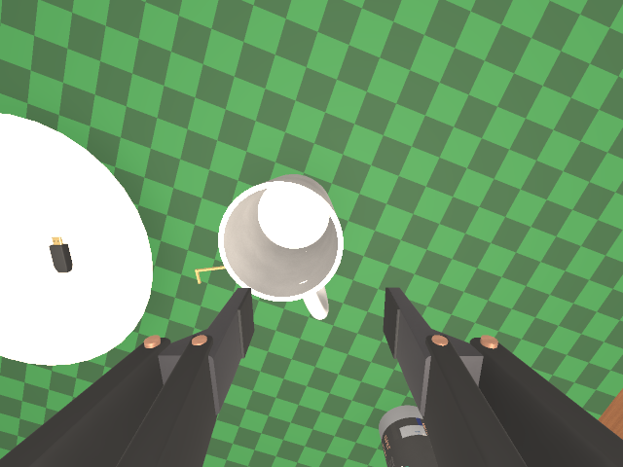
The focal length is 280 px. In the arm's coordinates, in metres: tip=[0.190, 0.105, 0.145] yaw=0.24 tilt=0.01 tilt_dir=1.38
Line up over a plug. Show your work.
Plug: at (60, 255)
Spot straight below the gripper: (316, 238)
Offset right in the picture ≈ -0.233 m
Offset up in the picture ≈ -0.011 m
Picture right, in the arm's axes = (cos(yaw), sin(yaw)) = (cos(0.24), sin(0.24)) = (0.971, 0.238)
Picture up, in the arm's axes = (-sin(yaw), cos(yaw)) = (-0.238, 0.971)
Move = offset right × picture right + offset up × picture up = -0.233 × (0.971, 0.238) + (-0.011) × (-0.238, 0.971) = (-0.224, -0.066) m
Goal = tip + move = (0.190, 0.105) + (-0.224, -0.066) = (-0.034, 0.039) m
Distance to move = √((-0.224)² + (-0.066)²) = 0.234 m
Lined up to begin with (within 0.02 m)? 0.234 ≥ 0.02, so no
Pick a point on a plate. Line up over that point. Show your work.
Plate: at (94, 236)
Spot straight below the gripper: (316, 238)
Offset right in the picture ≈ -0.205 m
Offset up in the picture ≈ 0.004 m
Picture right, in the arm's axes = (cos(yaw), sin(yaw)) = (cos(0.24), sin(0.24)) = (0.971, 0.238)
Picture up, in the arm's axes = (-sin(yaw), cos(yaw)) = (-0.238, 0.971)
Move = offset right × picture right + offset up × picture up = -0.205 × (0.971, 0.238) + 0.004 × (-0.238, 0.971) = (-0.200, -0.045) m
Goal = tip + move = (0.190, 0.105) + (-0.200, -0.045) = (-0.010, 0.060) m
Distance to move = √((-0.200)² + (-0.045)²) = 0.205 m
Lined up to begin with (within 0.02 m)? 0.205 ≥ 0.02, so no
